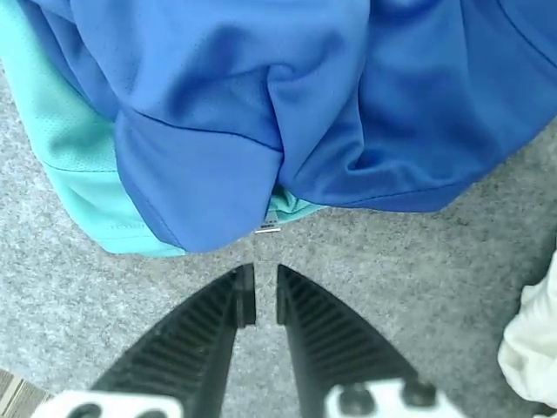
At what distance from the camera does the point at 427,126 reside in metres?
0.191

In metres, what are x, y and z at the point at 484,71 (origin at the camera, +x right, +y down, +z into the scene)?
(0.100, -0.067, 0.191)

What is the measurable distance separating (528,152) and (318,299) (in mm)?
169

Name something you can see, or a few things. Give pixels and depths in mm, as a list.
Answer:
- blue shirt (287, 97): 150 mm
- teal shirt (61, 131): 161 mm

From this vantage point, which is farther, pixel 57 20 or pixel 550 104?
pixel 550 104

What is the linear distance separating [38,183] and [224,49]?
15.3 cm

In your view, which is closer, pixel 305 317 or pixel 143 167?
pixel 305 317

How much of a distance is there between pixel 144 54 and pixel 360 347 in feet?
0.374

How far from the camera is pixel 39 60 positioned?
142 millimetres

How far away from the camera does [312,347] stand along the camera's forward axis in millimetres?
95

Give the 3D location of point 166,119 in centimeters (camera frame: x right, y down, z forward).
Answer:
(-4.0, -3.3, 14.3)

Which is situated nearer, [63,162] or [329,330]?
[329,330]

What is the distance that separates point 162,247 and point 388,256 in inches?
5.06

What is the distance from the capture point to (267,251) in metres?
0.231

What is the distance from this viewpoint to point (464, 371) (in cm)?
25.2

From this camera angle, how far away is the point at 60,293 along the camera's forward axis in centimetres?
24.0

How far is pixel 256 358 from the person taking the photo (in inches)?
9.86

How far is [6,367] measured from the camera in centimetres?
25.4
